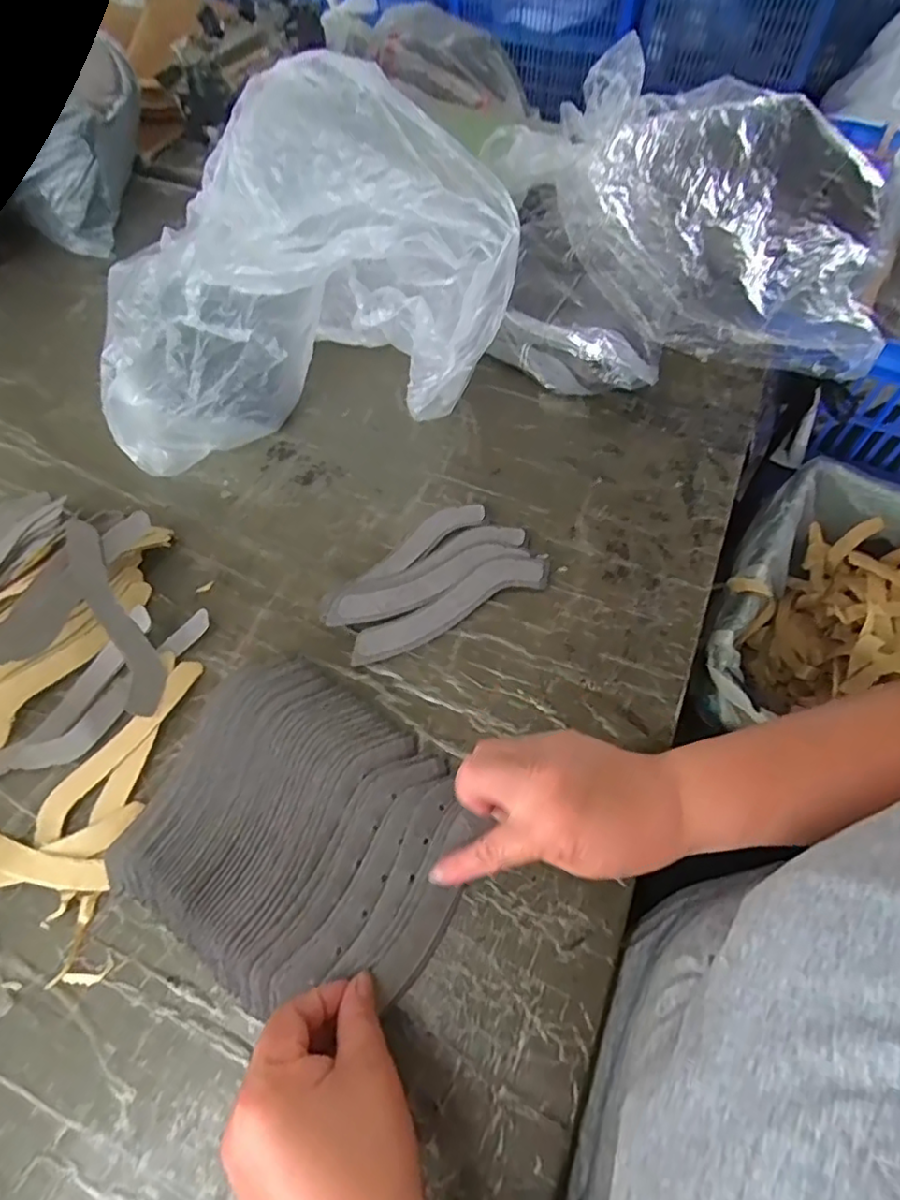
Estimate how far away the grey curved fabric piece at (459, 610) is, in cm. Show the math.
Opposite edges: (351, 656), (545, 561)
Real span ≈ 16.3 cm
Span in the image = √((545 − 351)² + (656 − 561)²) = 216 px
Focal length ≈ 610 px
Depth = focal length × real span ÷ span in the image = 610 × 16.3 ÷ 216 = 46.0 cm
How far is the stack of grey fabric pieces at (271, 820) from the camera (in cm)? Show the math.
Opposite edges: (398, 720), (224, 987)
Real span ≈ 19.0 cm
Span in the image = √((398 − 224)² + (987 − 720)²) = 319 px
Depth = focal length × real span ÷ span in the image = 610 × 19.0 ÷ 319 = 36.3 cm
